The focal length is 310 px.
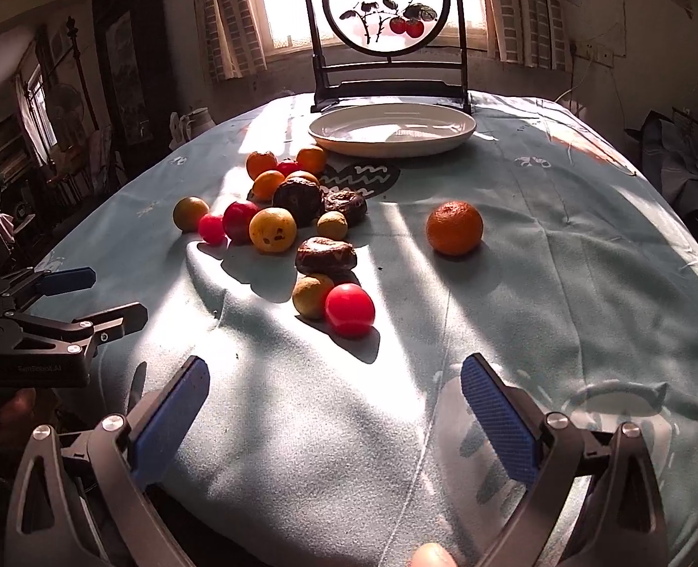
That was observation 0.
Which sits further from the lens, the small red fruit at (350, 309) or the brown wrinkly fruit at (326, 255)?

The brown wrinkly fruit

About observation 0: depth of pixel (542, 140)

0.383 metres

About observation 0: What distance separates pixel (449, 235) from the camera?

0.213 metres

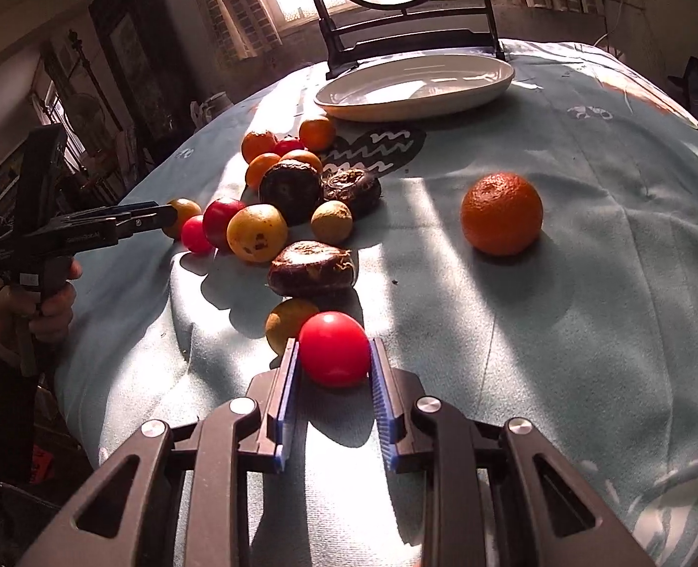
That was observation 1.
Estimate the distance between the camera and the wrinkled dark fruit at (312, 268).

0.137 metres

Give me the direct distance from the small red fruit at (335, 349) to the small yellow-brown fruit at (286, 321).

0.035 metres

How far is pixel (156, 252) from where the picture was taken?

0.265 metres

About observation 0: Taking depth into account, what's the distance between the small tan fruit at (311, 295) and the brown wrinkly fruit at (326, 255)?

0.030 metres

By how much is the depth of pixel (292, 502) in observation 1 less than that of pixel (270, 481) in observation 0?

0.029 metres

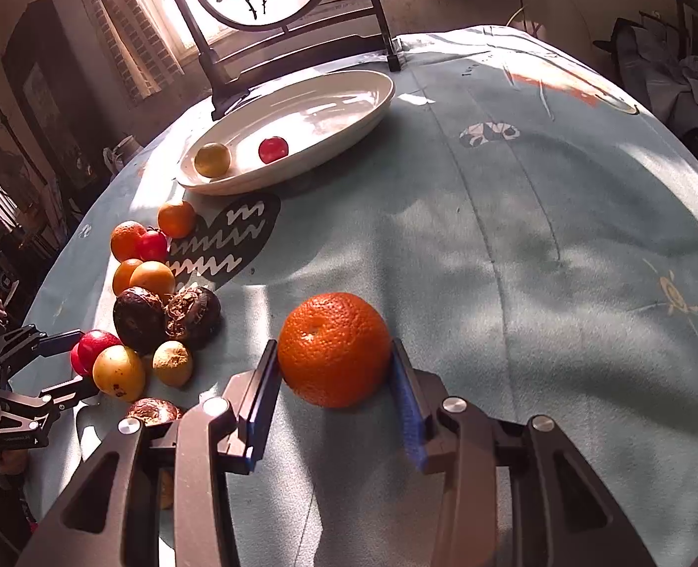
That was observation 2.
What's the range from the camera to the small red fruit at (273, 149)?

0.250 metres

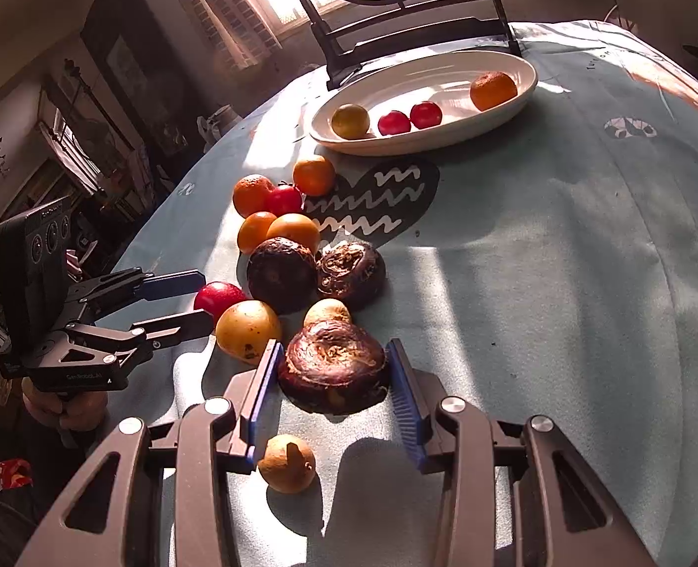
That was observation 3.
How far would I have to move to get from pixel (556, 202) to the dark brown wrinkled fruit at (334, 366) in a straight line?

0.161 metres

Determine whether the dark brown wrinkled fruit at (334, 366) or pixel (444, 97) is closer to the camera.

The dark brown wrinkled fruit at (334, 366)

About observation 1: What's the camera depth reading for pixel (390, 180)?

0.221 metres

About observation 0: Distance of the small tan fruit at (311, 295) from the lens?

0.188 metres

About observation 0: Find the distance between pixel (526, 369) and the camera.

0.144 metres

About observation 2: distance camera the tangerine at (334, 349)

0.103 metres

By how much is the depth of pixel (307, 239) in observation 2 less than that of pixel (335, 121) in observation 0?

0.278 metres

